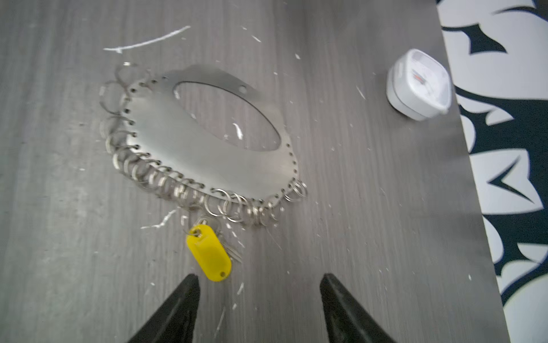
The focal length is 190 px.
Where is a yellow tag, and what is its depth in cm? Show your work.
Location: (204, 244)
Endpoints: (193, 227), (225, 278)
Size in pixels = √((225 - 193)² + (278 - 227)²) = 60 px
Real size ≈ 4.9 cm
Depth = focal length × real size / size in pixels = 190 × 4.9 / 60 = 15.5 cm
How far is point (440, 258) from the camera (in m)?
0.307
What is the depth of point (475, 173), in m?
0.433
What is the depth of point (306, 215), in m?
0.211
